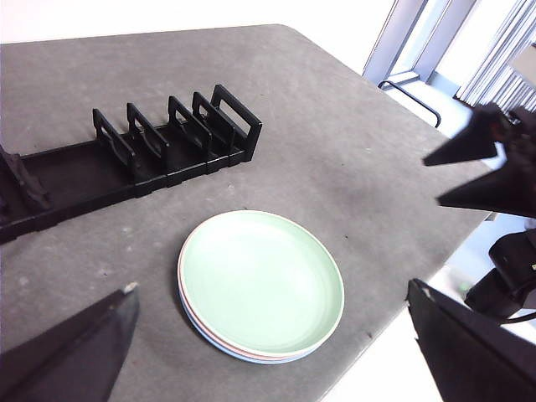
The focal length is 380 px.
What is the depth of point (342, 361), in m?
0.453
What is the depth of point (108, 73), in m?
0.718
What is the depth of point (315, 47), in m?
1.124
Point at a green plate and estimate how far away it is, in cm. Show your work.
Location: (260, 280)
Opposite edges: (188, 239), (335, 327)
Size in pixels = √((335 − 188)² + (327 − 239)²) = 171 px
Physical size ≈ 20.7 cm
Distance from the camera = focal length × physical size / size in pixels = 380 × 20.7 / 171 = 46.0 cm
